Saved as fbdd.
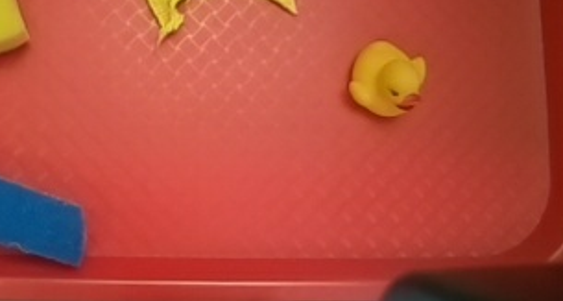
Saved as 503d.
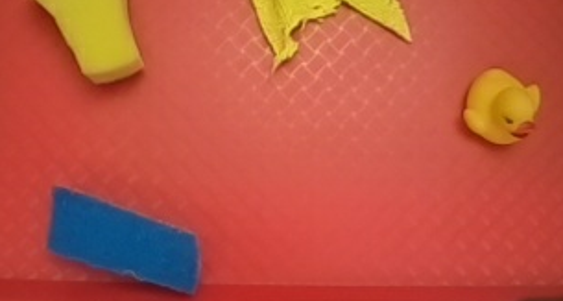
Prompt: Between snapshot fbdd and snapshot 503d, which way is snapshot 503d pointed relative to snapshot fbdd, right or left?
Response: left

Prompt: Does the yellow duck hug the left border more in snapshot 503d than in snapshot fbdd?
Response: no

